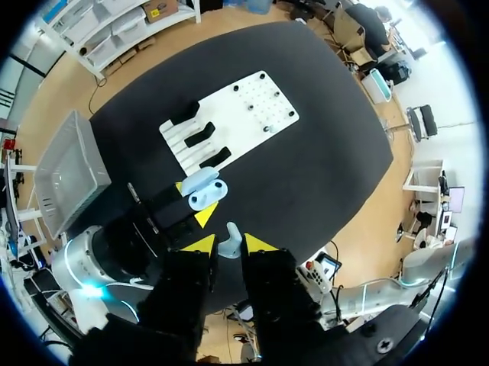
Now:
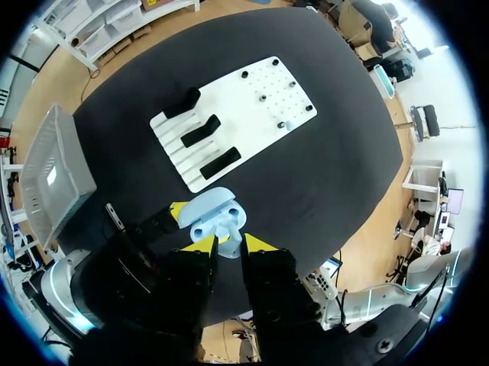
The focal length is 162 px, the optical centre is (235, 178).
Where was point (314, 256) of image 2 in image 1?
[304, 248]
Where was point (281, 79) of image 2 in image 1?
[267, 91]
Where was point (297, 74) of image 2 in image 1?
[281, 85]
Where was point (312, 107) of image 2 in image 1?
[294, 113]
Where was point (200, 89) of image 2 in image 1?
[199, 101]
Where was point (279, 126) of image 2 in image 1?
[264, 130]
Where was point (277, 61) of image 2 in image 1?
[264, 75]
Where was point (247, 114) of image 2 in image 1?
[237, 121]
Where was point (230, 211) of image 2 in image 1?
[216, 184]
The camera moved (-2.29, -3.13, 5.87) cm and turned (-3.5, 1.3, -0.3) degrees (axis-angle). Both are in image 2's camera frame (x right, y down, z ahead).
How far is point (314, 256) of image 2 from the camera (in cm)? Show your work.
Same point in image 1: (304, 248)
Lens distortion: too large to triangulate
Estimated depth ≈ 32.2 cm
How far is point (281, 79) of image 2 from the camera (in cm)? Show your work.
Same point in image 1: (267, 91)
Lens distortion: too large to triangulate
Estimated depth ≈ 27.5 cm
